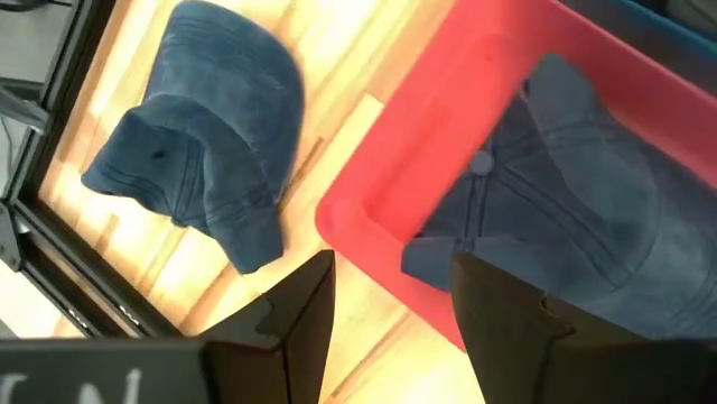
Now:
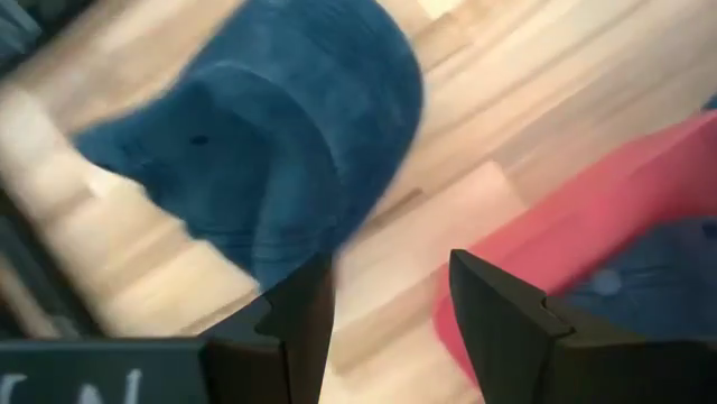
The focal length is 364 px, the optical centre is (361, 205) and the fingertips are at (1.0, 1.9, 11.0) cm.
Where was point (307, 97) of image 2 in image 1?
[205, 97]
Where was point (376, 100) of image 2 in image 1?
[256, 82]
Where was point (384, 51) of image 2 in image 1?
[248, 43]
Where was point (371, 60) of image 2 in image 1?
[240, 53]
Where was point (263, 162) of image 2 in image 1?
[200, 156]
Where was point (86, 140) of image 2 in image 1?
[87, 177]
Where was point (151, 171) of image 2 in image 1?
[137, 187]
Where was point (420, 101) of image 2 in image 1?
[296, 69]
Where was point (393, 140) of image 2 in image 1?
[283, 106]
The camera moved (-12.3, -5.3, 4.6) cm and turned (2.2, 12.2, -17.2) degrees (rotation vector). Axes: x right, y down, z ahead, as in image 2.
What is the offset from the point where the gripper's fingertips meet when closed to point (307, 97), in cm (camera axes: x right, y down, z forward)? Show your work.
In image 1: (205, 97)
Lens distortion: small
With the camera's turn undone = (205, 97) rotated by (-2.2, -12.2, 17.2) degrees = (150, 43)
Parallax in x = 150 - 307 = -157 px
Pixels from centre = 150 - 361 = -211 px
Depth = (focal length * move right - pixels from centre * move ahead) / parallax = (364 * (-12.3) - (-211) * 4.6) / (-157) = (-4477.2 - (-970.6)) / (-157) = -3506.6 / (-157) = 22.3 cm
Right of the camera = (x - centre x) * depth / focal length = (307 - 361) * 22.3 / 364 = -3.3 cm
Down from the camera = (y - centre y) * depth / focal length = (97 - 205) * 22.3 / 364 = -6.6 cm
From the fingertips = (right, down, depth) - fingertips = (-3.3, -6.6, 22.3) - (1.0, 1.9, 11.0) = (-4.3, -8.5, 11.3) cm
Between the fingers? no
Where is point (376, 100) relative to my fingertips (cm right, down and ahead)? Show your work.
In image 1: (256, 82)
Lens distortion: small
With the camera's turn undone = (256, 82) rotated by (-2.2, -12.2, 17.2) degrees = (212, 49)
Parallax in x = 212 - 376 = -164 px
Pixels from centre = 212 - 361 = -149 px
Depth = (focal length * move right - pixels from centre * move ahead) / parallax = (364 * (-12.3) - (-149) * 4.6) / (-164) = (-4477.2 - (-685.4)) / (-164) = -3791.8 / (-164) = 23.1 cm
Right of the camera = (x - centre x) * depth / focal length = (376 - 361) * 23.1 / 364 = 1.0 cm
Down from the camera = (y - centre y) * depth / focal length = (100 - 205) * 23.1 / 364 = -6.7 cm
From the fingertips = (right, down, depth) - fingertips = (1.0, -6.7, 23.1) - (1.0, 1.9, 11.0) = (0.0, -8.6, 12.1) cm
Between the fingers? no
